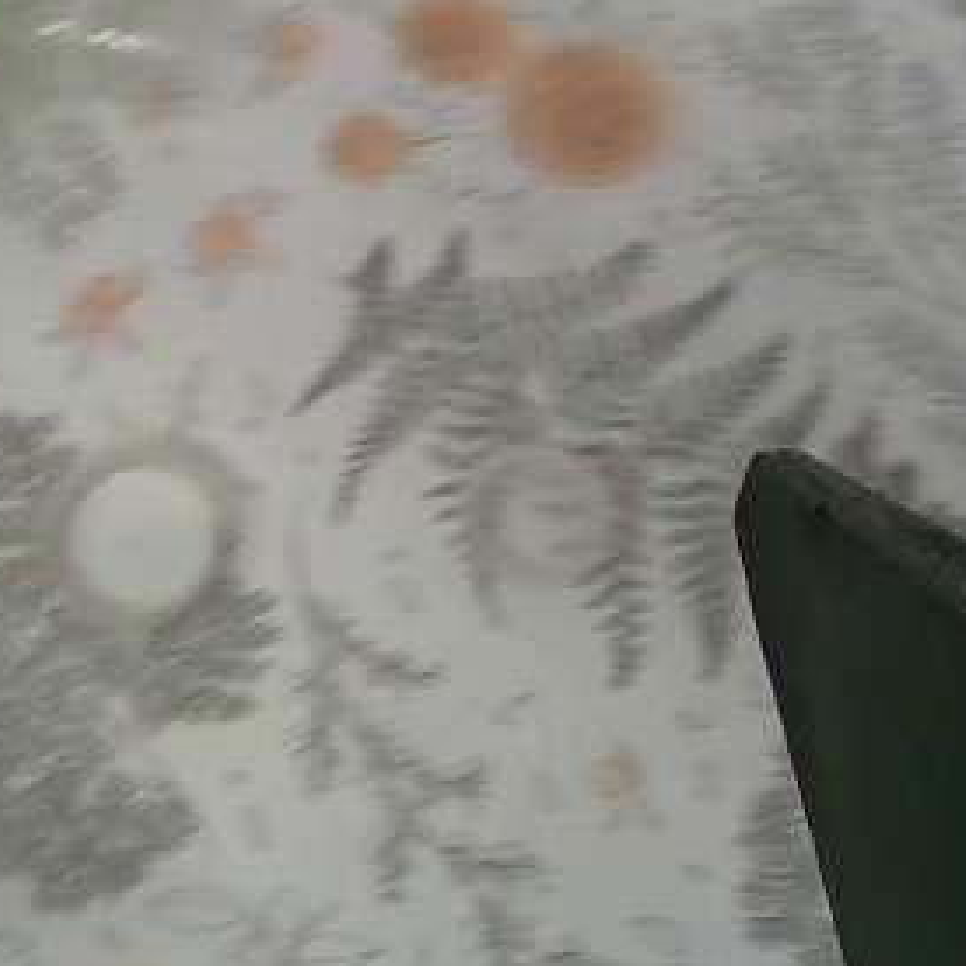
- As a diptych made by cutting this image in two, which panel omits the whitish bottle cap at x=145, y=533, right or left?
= right
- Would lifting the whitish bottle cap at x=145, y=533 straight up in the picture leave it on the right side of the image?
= no
